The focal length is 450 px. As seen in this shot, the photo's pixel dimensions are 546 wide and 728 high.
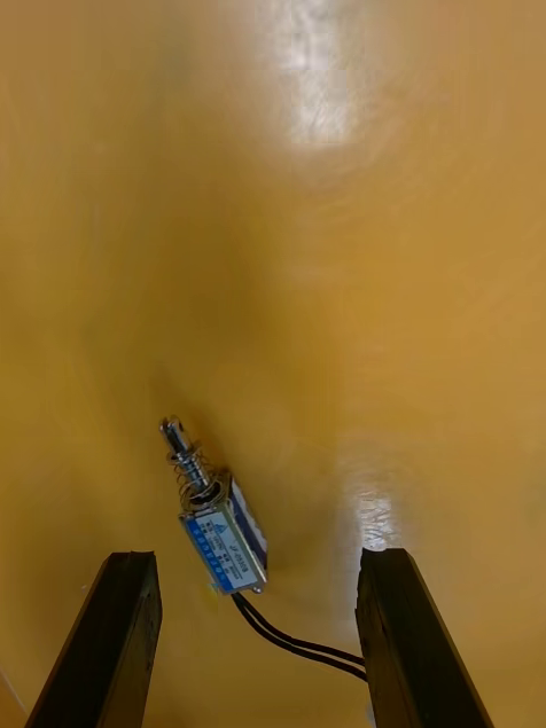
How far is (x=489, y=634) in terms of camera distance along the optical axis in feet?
0.529

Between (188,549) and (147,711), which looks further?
(147,711)

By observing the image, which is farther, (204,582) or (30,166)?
(204,582)

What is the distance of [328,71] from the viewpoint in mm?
89

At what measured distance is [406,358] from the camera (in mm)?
116

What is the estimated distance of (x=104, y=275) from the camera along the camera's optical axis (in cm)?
10.1

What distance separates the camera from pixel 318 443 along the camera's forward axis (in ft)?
0.407

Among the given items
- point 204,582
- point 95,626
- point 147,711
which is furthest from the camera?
point 147,711

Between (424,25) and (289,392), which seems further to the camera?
(289,392)

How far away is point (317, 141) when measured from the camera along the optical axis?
0.310ft

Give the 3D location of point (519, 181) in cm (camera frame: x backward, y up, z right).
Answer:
(-10.2, 4.1, 5.6)

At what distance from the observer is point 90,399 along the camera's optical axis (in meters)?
0.113

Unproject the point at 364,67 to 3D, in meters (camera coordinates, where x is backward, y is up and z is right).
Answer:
(-0.090, 0.060, 0.019)

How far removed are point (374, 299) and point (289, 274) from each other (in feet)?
0.072

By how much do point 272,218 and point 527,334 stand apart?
0.072 metres

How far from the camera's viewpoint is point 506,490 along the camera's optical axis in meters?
0.136

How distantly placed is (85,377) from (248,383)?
1.59 inches

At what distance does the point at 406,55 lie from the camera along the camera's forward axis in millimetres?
90

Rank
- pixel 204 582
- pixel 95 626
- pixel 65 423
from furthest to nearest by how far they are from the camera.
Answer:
pixel 204 582 > pixel 65 423 > pixel 95 626

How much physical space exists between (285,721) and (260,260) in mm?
172

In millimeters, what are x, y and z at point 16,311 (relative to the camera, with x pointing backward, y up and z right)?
(-103, 12, -60)

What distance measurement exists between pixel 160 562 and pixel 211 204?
10.4cm

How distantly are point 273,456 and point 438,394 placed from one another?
4.7cm
